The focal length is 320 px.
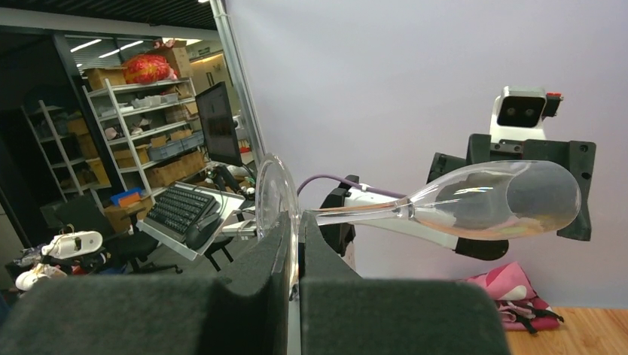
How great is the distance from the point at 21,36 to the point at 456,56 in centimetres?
481.3

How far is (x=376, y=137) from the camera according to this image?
32.61 inches

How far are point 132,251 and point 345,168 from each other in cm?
258.6

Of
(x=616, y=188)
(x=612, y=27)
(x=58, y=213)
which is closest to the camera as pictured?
(x=612, y=27)

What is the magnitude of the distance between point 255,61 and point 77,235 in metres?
0.571

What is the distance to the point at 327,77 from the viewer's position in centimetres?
81.5

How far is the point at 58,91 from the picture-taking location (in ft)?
12.400

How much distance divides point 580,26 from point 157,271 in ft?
10.735

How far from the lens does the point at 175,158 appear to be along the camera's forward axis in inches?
178.40

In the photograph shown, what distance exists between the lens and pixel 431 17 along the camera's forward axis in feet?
2.298

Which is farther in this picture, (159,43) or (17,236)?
(159,43)

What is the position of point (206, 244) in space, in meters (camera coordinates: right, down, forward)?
(-0.252, 0.157, 0.760)

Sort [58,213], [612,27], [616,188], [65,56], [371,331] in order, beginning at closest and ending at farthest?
1. [371,331]
2. [612,27]
3. [616,188]
4. [58,213]
5. [65,56]

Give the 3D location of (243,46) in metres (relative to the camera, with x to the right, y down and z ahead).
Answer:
(-0.187, -0.349, 0.855)

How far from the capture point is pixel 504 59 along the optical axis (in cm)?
68.6

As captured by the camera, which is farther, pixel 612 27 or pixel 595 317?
pixel 595 317

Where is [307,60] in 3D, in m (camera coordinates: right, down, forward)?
(-0.016, -0.296, 0.815)

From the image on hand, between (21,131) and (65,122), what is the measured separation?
44.8 cm

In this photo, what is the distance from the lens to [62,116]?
12.606ft

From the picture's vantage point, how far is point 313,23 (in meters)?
0.780

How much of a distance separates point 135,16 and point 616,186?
4896 mm

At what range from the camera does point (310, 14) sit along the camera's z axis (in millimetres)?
775

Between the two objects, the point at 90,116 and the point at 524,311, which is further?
the point at 90,116
